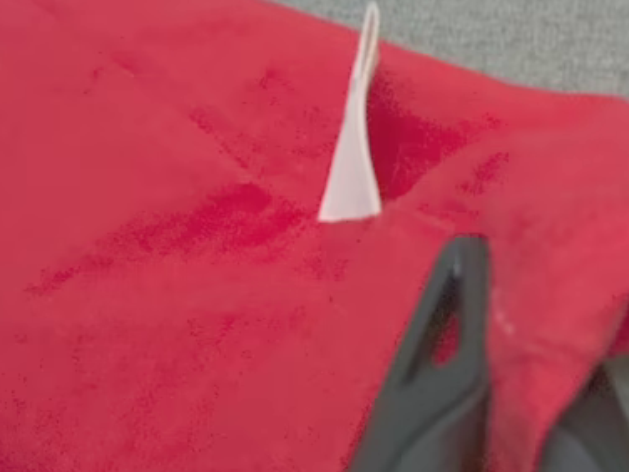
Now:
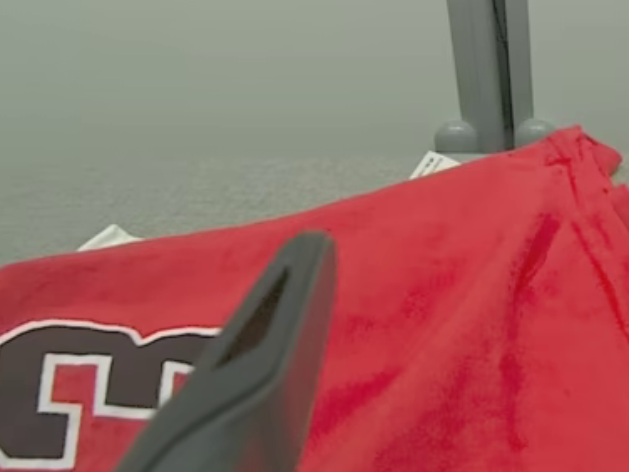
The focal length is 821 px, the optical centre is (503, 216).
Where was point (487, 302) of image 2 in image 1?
moved
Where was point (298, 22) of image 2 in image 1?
out of view
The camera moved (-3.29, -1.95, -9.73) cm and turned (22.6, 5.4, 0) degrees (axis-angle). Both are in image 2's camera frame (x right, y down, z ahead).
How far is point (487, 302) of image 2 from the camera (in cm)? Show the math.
Same point in image 1: it moved, so can't triangulate
Depth by eye: about 25.8 cm
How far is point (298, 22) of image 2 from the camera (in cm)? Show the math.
Same point in image 1: out of view, so can't triangulate
Depth by eye: about 67.8 cm
